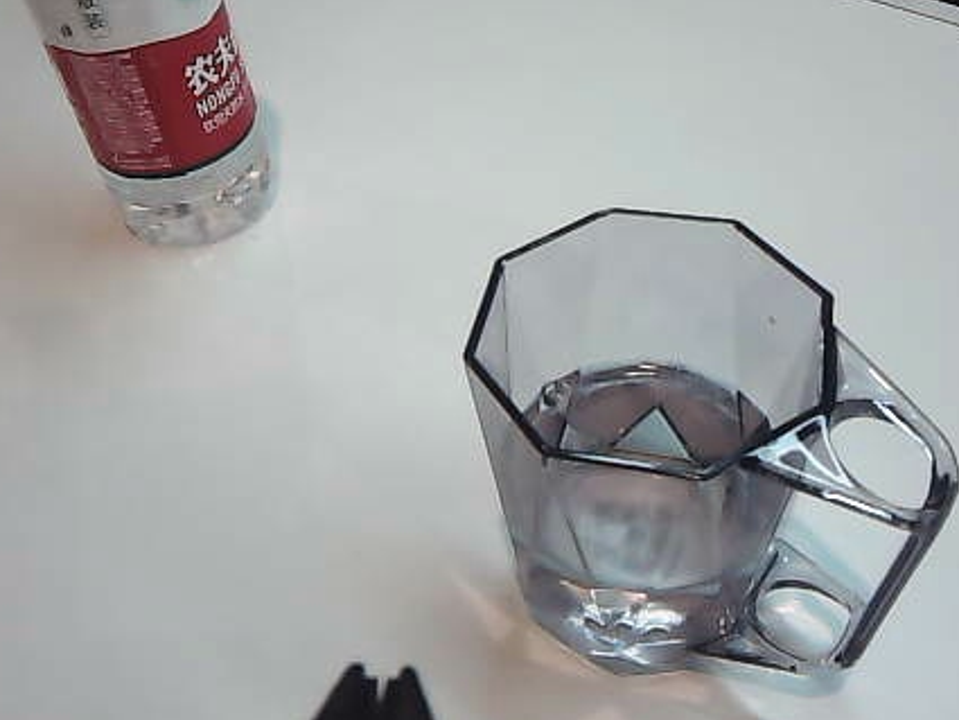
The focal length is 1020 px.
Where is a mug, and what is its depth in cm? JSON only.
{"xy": [666, 378], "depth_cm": 27.6}
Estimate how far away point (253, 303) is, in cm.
38.0
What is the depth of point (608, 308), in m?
0.262
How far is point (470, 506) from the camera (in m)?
0.311
